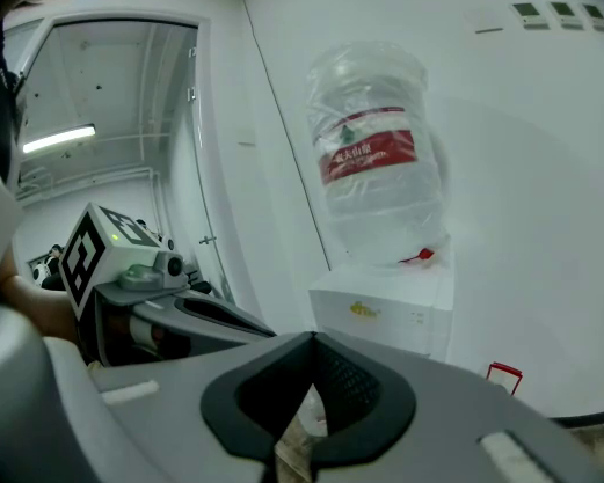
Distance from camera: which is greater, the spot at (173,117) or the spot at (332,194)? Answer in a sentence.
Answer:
Comparing how far the spot at (173,117) and the spot at (332,194) are from the camera, the farther is the spot at (173,117).
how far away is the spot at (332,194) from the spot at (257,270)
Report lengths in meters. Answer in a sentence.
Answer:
The real-world distance between the spot at (257,270) and the spot at (332,194) is approximately 0.589 m.
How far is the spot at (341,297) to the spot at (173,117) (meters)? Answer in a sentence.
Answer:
In the real scene, the spot at (341,297) and the spot at (173,117) are separated by 3.724 m, point to point.
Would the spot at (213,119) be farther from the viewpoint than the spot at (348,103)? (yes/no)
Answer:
yes
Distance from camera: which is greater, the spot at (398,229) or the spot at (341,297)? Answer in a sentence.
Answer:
Between the spot at (398,229) and the spot at (341,297), the more distant from the lens is the spot at (341,297).
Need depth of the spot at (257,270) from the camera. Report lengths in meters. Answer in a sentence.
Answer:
The camera depth at the spot at (257,270) is 0.807 m.
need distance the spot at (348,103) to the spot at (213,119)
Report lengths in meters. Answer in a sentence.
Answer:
In the real scene, the spot at (348,103) and the spot at (213,119) are separated by 0.735 m, point to point.
